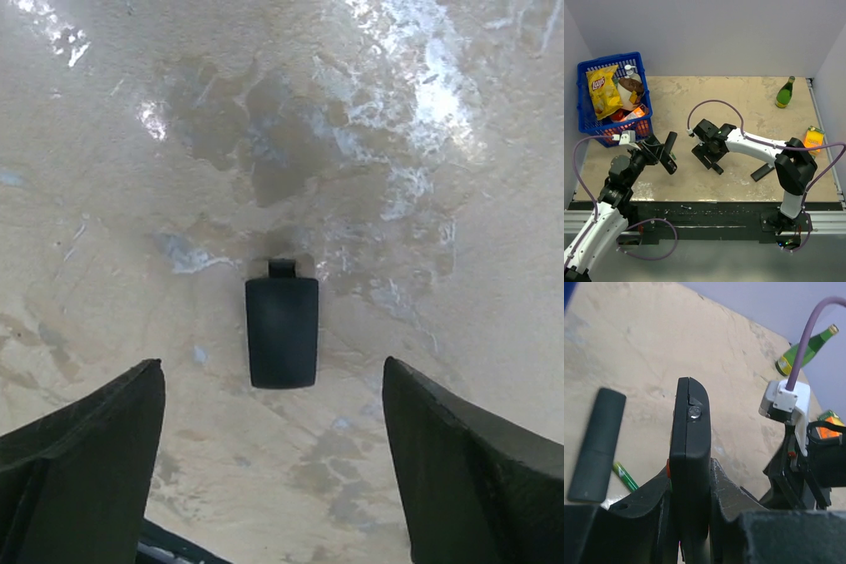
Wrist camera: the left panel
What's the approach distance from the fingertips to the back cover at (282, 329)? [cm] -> 3.3
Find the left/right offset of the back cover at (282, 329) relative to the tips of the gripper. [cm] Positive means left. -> -0.3
